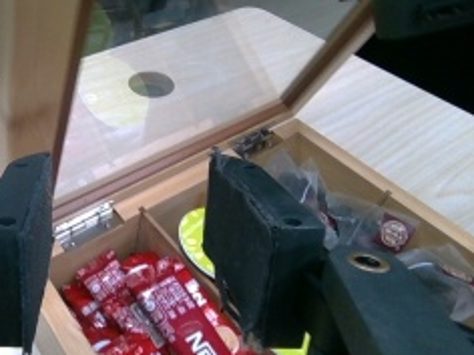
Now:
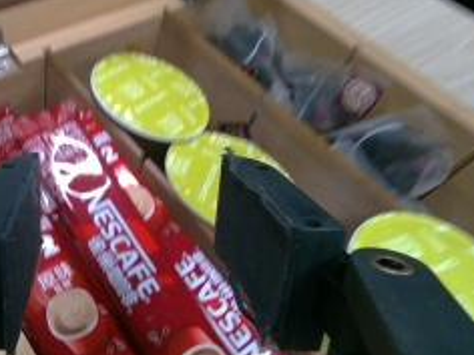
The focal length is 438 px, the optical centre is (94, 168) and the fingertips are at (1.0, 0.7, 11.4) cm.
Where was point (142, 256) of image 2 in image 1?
out of view
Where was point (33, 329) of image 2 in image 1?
out of view
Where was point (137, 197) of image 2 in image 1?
[224, 335]
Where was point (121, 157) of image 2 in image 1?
[208, 300]
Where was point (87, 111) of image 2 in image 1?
[178, 261]
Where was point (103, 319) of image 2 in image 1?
out of view
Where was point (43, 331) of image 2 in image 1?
out of view
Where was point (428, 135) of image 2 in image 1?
[456, 272]
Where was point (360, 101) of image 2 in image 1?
[396, 238]
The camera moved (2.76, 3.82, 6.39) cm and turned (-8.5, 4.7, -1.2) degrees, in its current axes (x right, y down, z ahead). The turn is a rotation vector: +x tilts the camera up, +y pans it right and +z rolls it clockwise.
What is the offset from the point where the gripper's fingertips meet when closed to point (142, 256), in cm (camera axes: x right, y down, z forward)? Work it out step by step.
In image 1: out of view, so can't triangulate
Depth by eye ≈ 13.3 cm
Right of the camera = (x − centre x) × depth ÷ focal length = (142 − 94) × 13.3 ÷ 438 = 1.5 cm
Down from the camera = (y − centre y) × depth ÷ focal length = (256 − 168) × 13.3 ÷ 438 = 2.7 cm
From the fingertips = (right, down, depth) − fingertips = (1.5, 2.7, 13.3) − (1.0, 0.7, 11.4) = (0.5, 2.0, 1.9) cm
If I closed now, would that point be between the fingertips? no
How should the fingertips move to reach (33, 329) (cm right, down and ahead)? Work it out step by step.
In image 1: out of view, so can't triangulate
Depth by eye ≈ 12.6 cm
Right of the camera = (x − centre x) × depth ÷ focal length = (33 − 94) × 12.6 ÷ 438 = -1.8 cm
Down from the camera = (y − centre y) × depth ÷ focal length = (329 − 168) × 12.6 ÷ 438 = 4.6 cm
From the fingertips = (right, down, depth) − fingertips = (-1.8, 4.6, 12.6) − (1.0, 0.7, 11.4) = (-2.8, 3.9, 1.2) cm
If I closed now, would that point be between the fingertips? no
